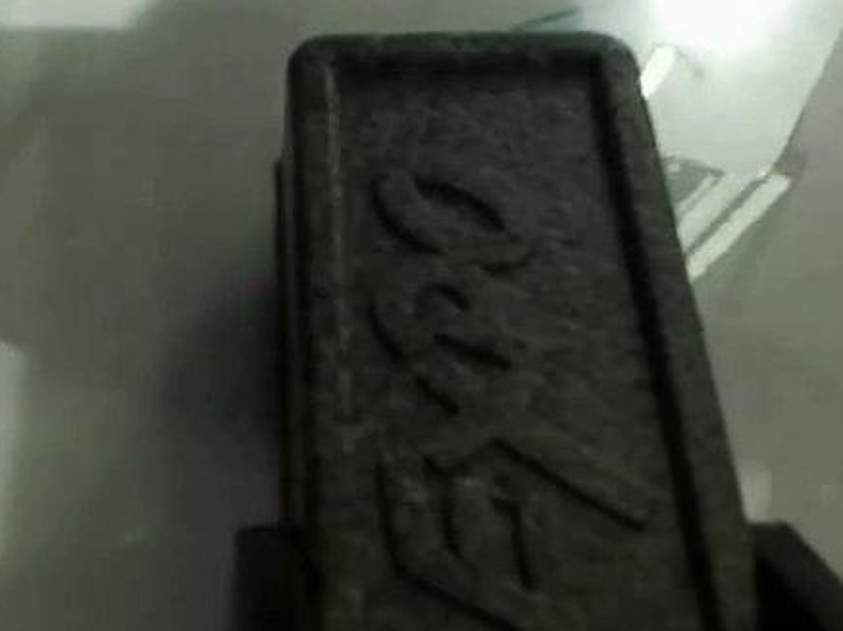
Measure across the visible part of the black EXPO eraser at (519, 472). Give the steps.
Actual size ≈ 4.8 cm
Endpoints: (287, 514), (724, 436)
Size in the image = √((724 − 287)² + (514 − 436)²) = 444 px
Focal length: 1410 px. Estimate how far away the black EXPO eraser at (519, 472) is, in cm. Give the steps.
Distance from the camera = focal length × actual size ÷ size in the image = 1410 × 4.8 ÷ 444 = 15.2 cm
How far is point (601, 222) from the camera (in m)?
0.169
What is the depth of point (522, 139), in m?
0.174
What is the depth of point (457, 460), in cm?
14.9
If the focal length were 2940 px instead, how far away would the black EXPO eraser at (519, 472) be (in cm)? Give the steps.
Distance from the camera = focal length × actual size ÷ size in the image = 2940 × 4.8 ÷ 444 = 31.8 cm
